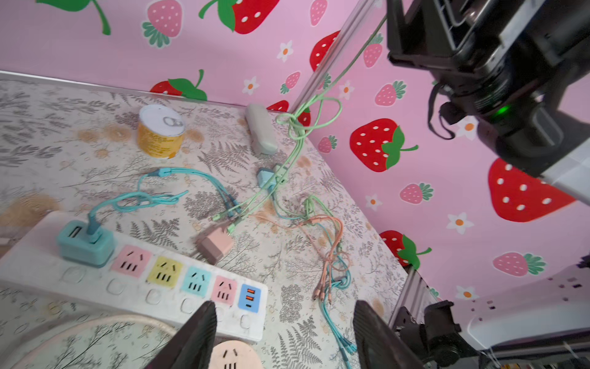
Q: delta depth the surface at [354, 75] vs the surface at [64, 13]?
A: 39.6 cm.
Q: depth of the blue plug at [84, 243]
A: 21.1 cm.
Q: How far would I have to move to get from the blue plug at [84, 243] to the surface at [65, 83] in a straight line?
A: 35.6 cm.
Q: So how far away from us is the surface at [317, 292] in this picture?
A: 42.7 cm.
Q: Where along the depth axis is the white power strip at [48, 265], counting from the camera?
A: 22.0 cm.
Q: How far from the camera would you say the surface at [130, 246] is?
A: 27.2 cm.
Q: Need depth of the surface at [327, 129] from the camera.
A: 84.7 cm.
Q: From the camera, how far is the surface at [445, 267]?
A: 67.0 cm.
